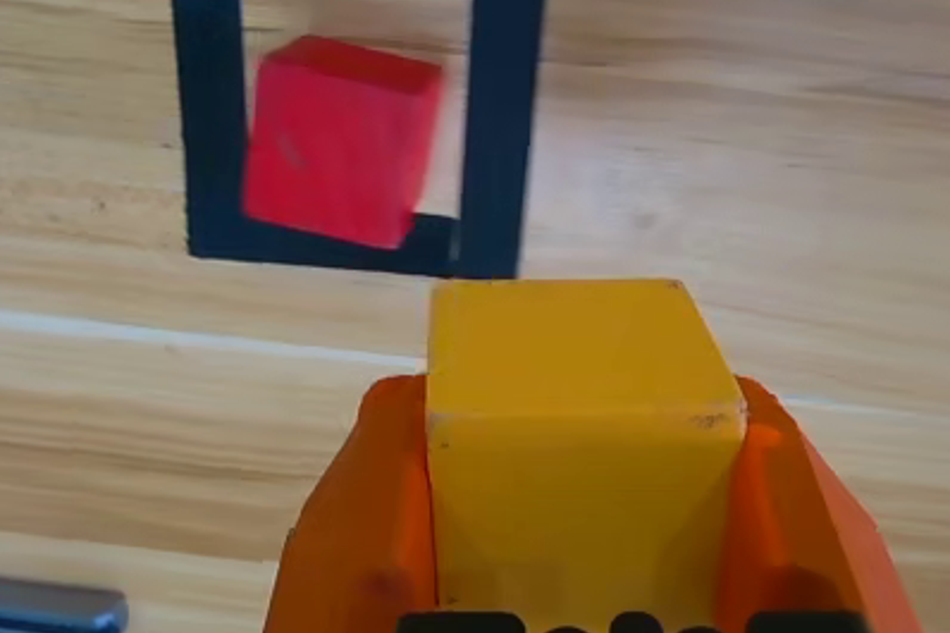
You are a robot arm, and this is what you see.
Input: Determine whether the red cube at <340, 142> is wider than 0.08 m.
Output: no
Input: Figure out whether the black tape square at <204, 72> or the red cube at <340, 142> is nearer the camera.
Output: The nearer one is the red cube.
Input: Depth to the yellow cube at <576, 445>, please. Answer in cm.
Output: That's 11.9 cm.
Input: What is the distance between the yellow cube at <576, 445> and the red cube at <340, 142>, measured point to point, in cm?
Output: ~13.4 cm
